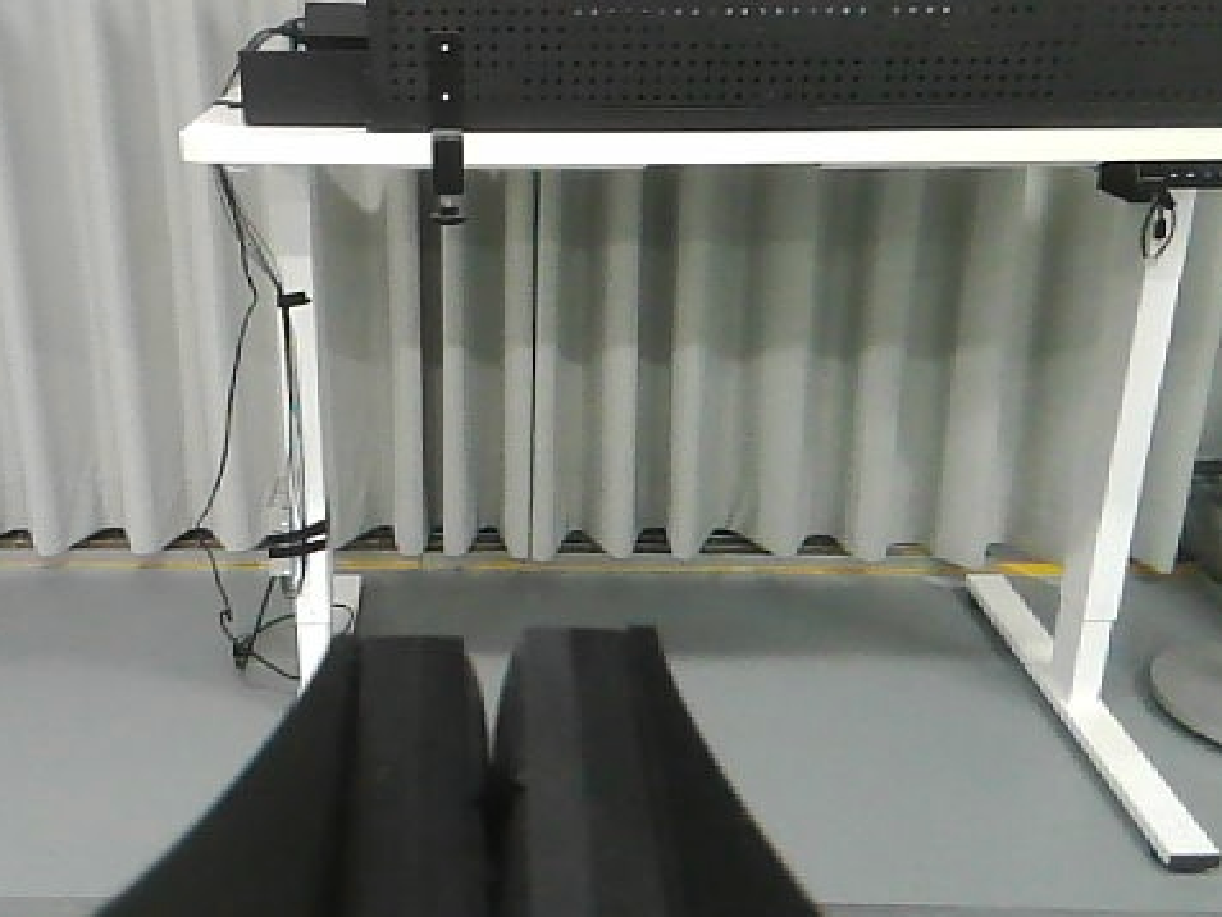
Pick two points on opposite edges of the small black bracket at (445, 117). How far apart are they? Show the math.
True size ≈ 18.0 cm
Endpoints: (444, 31), (448, 223)
Size in the image = √((448 - 444)² + (223 - 31)²) = 192 px
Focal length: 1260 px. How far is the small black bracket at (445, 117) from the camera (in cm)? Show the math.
Depth = focal length × true size / size in the image = 1260 × 18.0 / 192 = 118.1 cm
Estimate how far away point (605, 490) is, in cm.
209.6
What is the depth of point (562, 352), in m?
2.02
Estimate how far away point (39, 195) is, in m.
1.96
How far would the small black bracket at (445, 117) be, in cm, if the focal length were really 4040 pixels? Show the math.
Depth = focal length × true size / size in the image = 4040 × 18.0 / 192 = 378.8 cm
